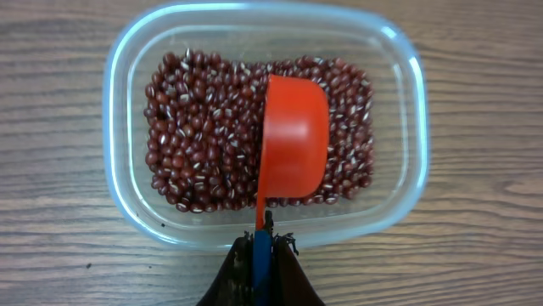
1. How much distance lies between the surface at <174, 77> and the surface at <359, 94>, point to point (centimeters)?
Around 11.1 centimeters, point to point.
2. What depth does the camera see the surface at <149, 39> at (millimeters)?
Approximately 125 millimeters.
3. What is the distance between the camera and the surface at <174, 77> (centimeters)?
Roughly 15.0 centimeters from the viewpoint.
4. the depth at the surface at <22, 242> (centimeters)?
I'd estimate 17.3 centimeters.
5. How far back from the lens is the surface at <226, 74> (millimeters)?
It's about 162 millimeters away.
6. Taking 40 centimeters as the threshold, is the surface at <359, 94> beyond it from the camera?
No.
